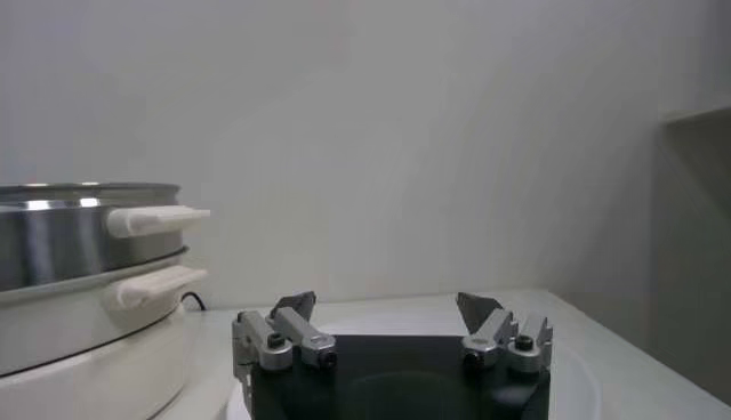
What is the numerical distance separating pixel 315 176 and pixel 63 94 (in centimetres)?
49.8

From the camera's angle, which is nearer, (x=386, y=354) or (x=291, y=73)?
(x=386, y=354)

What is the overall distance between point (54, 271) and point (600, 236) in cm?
75.5

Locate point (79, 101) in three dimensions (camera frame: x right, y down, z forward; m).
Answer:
(-0.541, -0.206, 0.690)

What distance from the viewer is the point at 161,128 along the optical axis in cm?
68.8

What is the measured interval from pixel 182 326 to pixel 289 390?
31.9cm

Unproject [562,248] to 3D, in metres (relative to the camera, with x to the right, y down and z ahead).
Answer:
(0.346, 0.066, 0.668)

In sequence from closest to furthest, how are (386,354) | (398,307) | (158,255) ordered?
(386,354), (158,255), (398,307)

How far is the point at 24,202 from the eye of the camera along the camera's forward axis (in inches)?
10.44

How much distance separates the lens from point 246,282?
2.269ft

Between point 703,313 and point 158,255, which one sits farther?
point 703,313

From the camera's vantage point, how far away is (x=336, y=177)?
67.5 cm

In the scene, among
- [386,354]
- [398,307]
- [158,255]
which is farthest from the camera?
[398,307]

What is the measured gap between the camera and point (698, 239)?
662 mm

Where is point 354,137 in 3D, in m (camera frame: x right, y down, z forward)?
(-0.027, -0.132, 0.668)

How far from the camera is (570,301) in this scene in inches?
26.51

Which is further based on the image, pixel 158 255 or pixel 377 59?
pixel 377 59

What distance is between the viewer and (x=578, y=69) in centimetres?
64.4

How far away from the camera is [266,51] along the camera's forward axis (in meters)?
0.667

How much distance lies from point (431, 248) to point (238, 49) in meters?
0.499

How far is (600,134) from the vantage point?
0.653 m

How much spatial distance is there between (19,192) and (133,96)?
50.3 cm

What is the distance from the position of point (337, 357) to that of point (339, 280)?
0.542m
